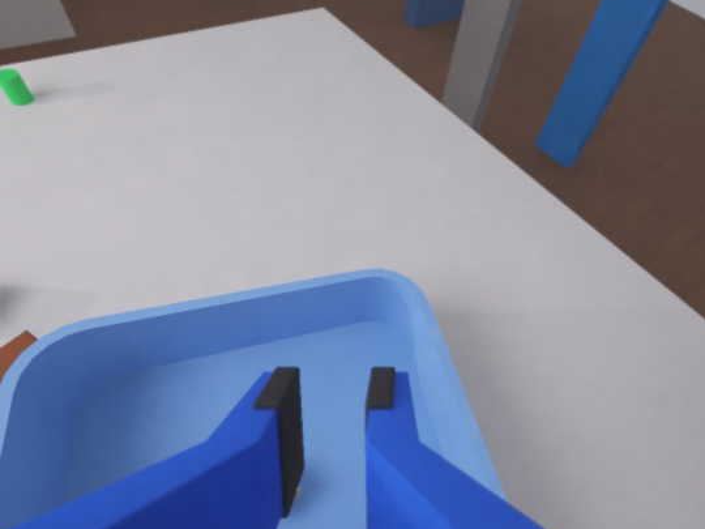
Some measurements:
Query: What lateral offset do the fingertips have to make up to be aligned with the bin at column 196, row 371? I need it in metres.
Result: 0.139 left
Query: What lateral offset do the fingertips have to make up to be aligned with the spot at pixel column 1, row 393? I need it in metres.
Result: 0.198 left
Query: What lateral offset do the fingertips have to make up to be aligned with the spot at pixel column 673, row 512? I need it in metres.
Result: 0.206 right
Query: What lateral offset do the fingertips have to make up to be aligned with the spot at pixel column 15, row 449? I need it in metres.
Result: 0.187 left
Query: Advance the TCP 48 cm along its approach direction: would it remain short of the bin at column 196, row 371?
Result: nope
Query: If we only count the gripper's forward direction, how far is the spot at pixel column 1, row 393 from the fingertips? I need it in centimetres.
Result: 12.1
